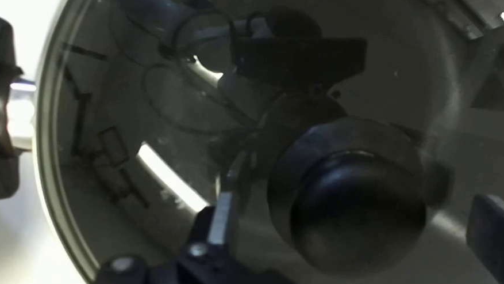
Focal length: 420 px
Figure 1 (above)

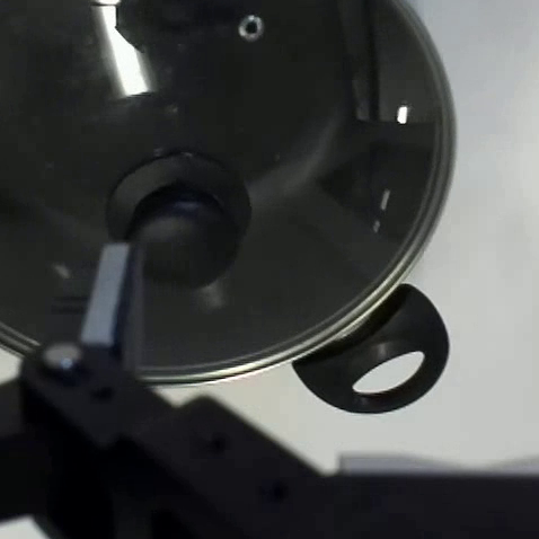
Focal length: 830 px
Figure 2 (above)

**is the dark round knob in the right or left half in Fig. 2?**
left

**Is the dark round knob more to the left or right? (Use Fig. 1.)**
right

